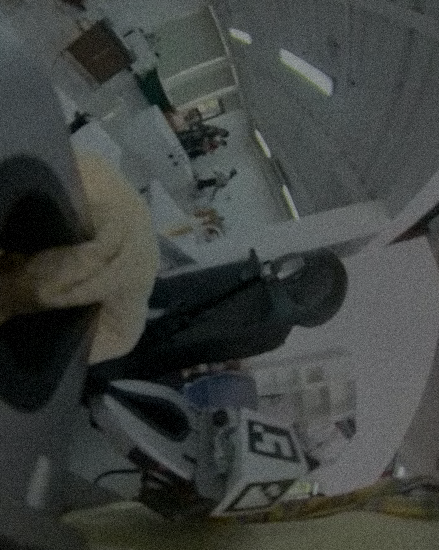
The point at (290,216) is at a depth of 4.68 meters.
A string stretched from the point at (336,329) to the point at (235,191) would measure 4.46 meters.
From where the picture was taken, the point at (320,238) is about 1.56 meters away.
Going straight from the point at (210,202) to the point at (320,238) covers 4.32 meters.
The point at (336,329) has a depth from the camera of 2.13 meters.
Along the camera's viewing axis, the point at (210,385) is 1.38 meters out.
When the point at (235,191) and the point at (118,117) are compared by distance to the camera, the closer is the point at (118,117).
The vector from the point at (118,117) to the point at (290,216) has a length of 4.35 meters.
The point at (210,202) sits 5.31 meters from the camera.
